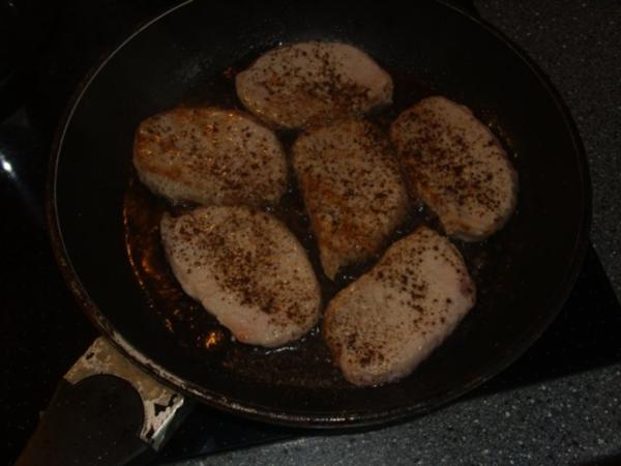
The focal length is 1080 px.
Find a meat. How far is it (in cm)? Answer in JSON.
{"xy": [243, 272], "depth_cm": 55.4}
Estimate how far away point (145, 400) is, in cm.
51.0
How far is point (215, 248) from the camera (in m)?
0.561
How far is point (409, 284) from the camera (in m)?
0.548
